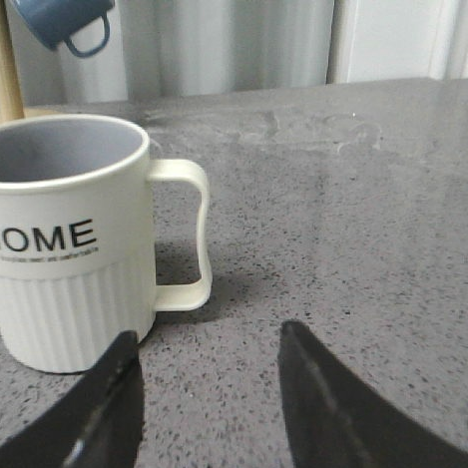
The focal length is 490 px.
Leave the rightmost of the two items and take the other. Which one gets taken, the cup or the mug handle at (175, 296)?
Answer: The cup
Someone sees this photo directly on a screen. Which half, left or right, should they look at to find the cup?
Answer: Left
